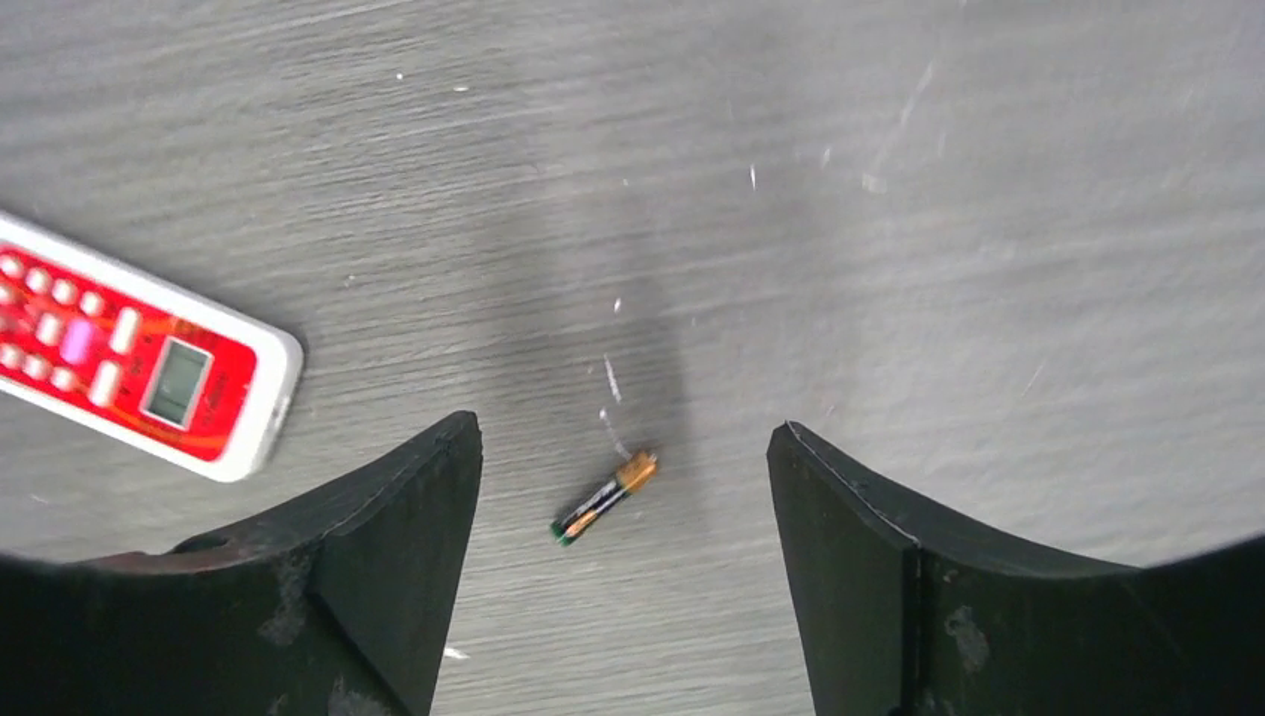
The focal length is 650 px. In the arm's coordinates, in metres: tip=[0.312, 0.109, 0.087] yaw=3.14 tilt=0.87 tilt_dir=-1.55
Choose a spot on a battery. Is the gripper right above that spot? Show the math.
Battery: pixel (630, 478)
Where the gripper would land: (632, 406)
Gap right in the picture ≈ -0.001 m
Gap up in the picture ≈ -0.025 m
Picture right, in the arm's axes = (cos(yaw), sin(yaw)) = (cos(3.14), sin(3.14)) = (-1.000, 0.002)
Picture up, in the arm's axes = (-sin(yaw), cos(yaw)) = (-0.002, -1.000)
Move = gap right × picture right + gap up × picture up = -0.001 × (-1.000, 0.002) + (-0.025) × (-0.002, -1.000) = (0.001, 0.025) m
Target = tip + move = (0.312, 0.109) + (0.001, 0.025) = (0.313, 0.134) m
Distance to move = √(0.001² + 0.025²) = 0.025 m
Lined up (within 0.02 m)? 0.025 ≥ 0.02, so no
